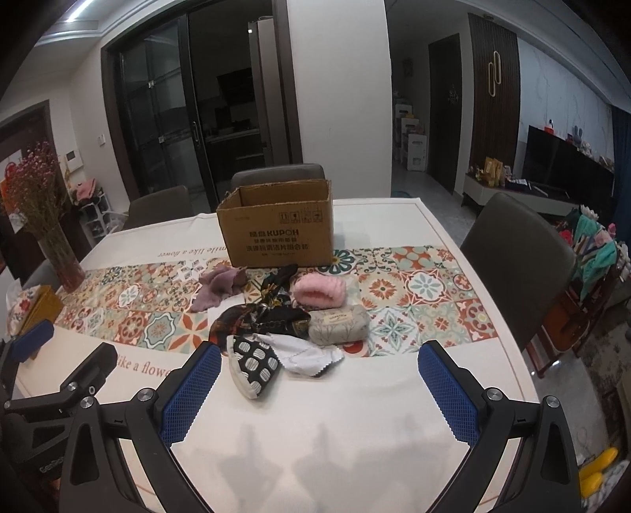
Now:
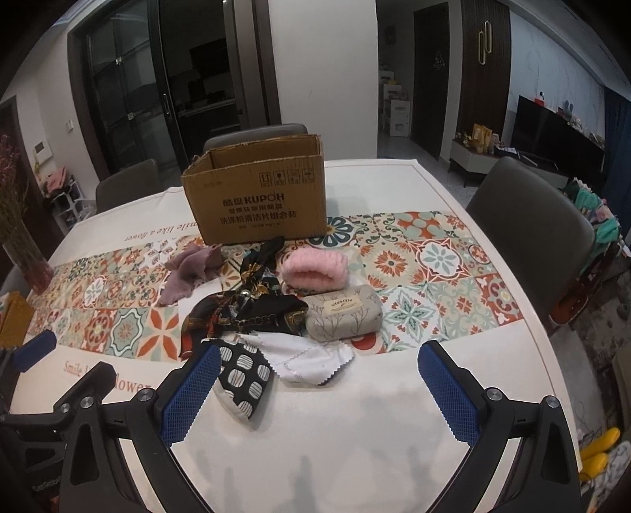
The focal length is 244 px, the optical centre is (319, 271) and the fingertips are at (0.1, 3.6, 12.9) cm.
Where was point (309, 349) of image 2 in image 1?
[308, 348]
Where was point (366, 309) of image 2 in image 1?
[355, 321]
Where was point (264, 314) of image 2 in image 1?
[277, 319]
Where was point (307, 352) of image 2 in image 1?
[307, 350]
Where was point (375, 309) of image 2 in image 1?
[362, 322]
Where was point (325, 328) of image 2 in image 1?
[322, 333]
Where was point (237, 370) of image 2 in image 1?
[252, 358]
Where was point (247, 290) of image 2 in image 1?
[265, 303]
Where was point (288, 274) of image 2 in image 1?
[298, 293]
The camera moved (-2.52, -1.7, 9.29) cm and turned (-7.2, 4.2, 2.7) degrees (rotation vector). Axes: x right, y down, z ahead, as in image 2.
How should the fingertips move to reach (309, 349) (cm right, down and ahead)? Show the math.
Same point in image 1: (308, 348)
Lens distortion: small
With the camera's turn undone = (308, 348) rotated by (7.2, -4.2, -2.7) degrees = (293, 317)
Disparity in y = 317 - 349 = -32 px
Pixels from centre = 317 - 271 = 46 px
Depth = (focal length * move down - pixels from centre * move ahead) / disparity = (244 * (-1.7) - 46 * 9.29) / (-32) = (-414.8 - 427.34) / (-32) = -842.14 / (-32) = 26.3 cm
Right of the camera ~ -1.2 cm
Down from the camera ~ 8.7 cm
Offset = (right, down, depth) - fingertips = (-1.2, 8.7, 26.3) - (0.1, 3.6, 12.9) = (-1.3, 5.1, 13.4) cm
Is that point where the fingertips would close? no
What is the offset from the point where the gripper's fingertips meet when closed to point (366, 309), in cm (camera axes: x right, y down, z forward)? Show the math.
Same point in image 1: (355, 321)
Lens distortion: small
With the camera's turn undone = (355, 321) rotated by (7.2, -4.2, -2.7) degrees = (338, 288)
Disparity in x = 338 - 366 = -28 px
Pixels from centre = 338 - 319 = 19 px
Depth = (focal length * move right - pixels from centre * move ahead) / disparity = (244 * (-2.52) - 19 * 9.29) / (-28) = (-614.88 - 176.51) / (-28) = -791.39 / (-28) = 28.3 cm
Right of the camera = (x - centre x) * depth / focal length = (366 - 319) * 28.3 / 244 = 5.5 cm
Down from the camera = (y - centre y) * depth / focal length = (309 - 271) * 28.3 / 244 = 4.4 cm
Offset = (right, down, depth) - fingertips = (5.5, 4.4, 28.3) - (0.1, 3.6, 12.9) = (5.4, 0.8, 15.4) cm
Is that point where the fingertips would close? no
